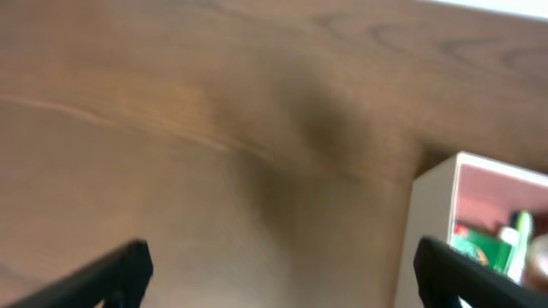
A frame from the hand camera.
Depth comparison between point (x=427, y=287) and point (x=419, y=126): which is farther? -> Point (x=419, y=126).
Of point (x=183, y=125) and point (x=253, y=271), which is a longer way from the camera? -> Point (x=183, y=125).
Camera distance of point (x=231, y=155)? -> 35.4 centimetres.
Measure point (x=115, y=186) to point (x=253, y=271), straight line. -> 19.6 centimetres.
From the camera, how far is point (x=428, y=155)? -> 35.9 centimetres.
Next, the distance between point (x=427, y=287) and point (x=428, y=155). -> 31.3 centimetres.
